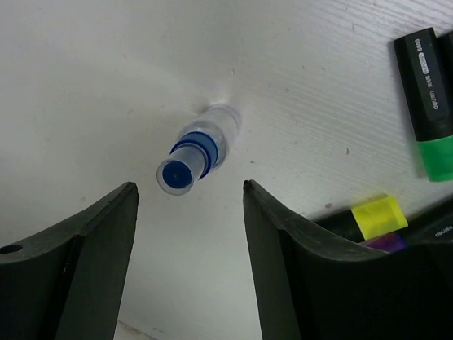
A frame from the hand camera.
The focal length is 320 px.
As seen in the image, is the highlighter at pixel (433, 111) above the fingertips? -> Yes
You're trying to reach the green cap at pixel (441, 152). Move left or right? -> right
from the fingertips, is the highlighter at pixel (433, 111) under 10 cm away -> No
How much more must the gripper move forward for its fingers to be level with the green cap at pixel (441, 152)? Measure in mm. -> 55
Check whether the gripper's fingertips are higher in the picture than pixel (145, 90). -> No
